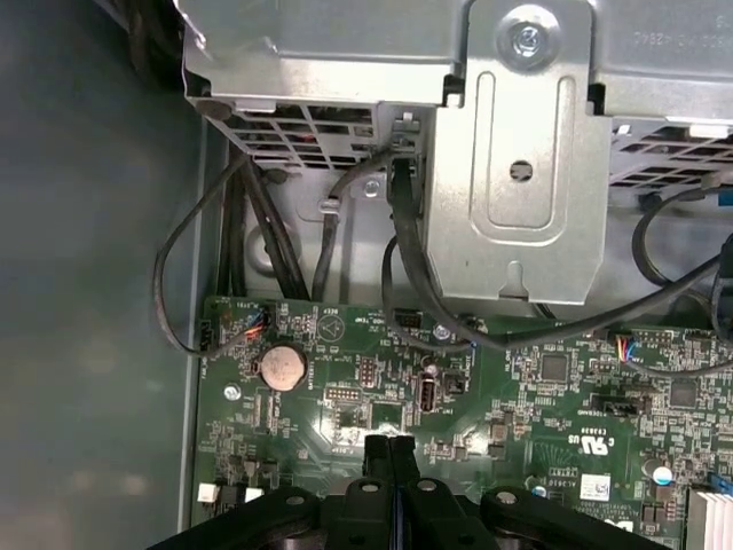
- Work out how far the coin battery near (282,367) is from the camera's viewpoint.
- It's roughly 20 centimetres from the lens.
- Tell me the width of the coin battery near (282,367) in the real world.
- Around 2 centimetres across.
